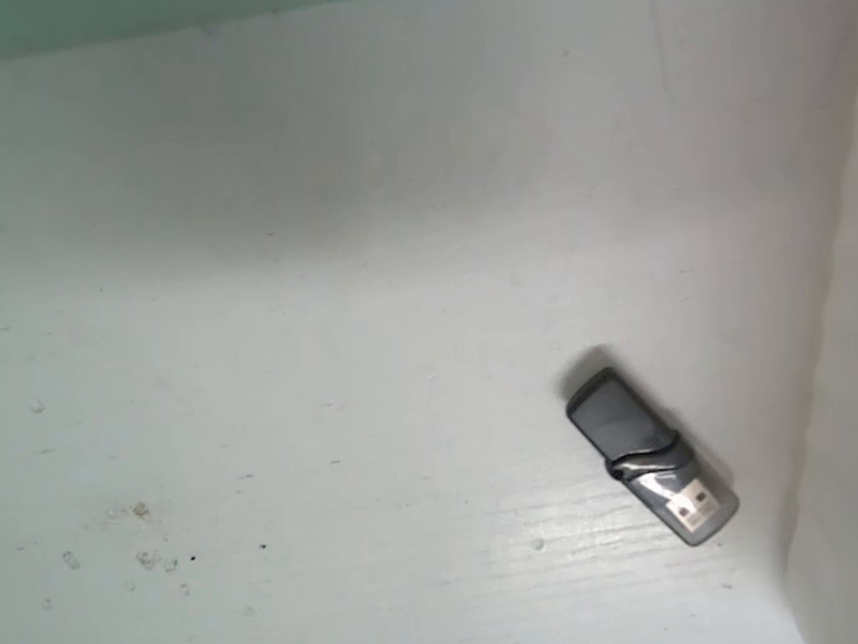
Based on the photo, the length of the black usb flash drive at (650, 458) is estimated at 2 inches.
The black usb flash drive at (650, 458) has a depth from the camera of 6 inches.
